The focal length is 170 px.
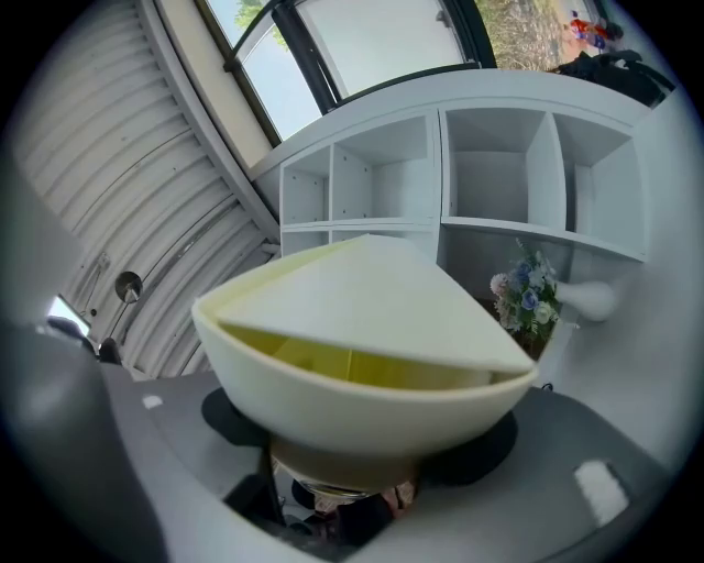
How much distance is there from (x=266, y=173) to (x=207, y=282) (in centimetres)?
105.0

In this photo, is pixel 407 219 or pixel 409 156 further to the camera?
pixel 409 156

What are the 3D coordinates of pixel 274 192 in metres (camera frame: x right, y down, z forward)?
(-0.639, -0.689, 1.160)

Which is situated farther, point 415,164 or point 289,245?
point 289,245

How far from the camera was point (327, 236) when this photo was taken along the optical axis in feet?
2.747

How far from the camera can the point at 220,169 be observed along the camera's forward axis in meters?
1.008

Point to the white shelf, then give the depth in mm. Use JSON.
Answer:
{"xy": [484, 166], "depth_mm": 397}

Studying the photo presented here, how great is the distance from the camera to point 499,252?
653 millimetres

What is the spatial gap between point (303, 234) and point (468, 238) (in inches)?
31.72

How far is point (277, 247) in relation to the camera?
4.538 ft

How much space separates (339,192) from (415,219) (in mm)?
274

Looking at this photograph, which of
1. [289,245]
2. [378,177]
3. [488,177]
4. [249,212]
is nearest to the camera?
[488,177]

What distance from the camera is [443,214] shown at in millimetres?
316

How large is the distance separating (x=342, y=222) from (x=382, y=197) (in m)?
0.274

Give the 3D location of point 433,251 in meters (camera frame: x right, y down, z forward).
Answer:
(0.174, -0.062, 0.342)

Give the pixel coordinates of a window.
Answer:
[363,45]

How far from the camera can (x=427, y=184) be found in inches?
20.57

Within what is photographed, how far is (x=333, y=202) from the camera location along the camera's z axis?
48.6 centimetres

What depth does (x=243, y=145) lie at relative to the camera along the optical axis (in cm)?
92.8
